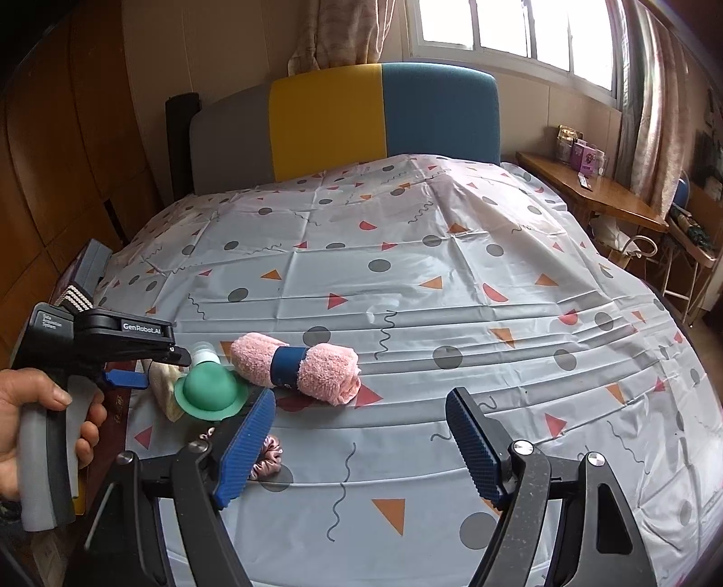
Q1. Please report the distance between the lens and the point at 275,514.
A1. 17.0 cm

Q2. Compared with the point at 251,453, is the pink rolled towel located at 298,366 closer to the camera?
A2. no

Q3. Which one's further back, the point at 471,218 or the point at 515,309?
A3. the point at 471,218

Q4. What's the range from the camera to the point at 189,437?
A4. 21.6 cm

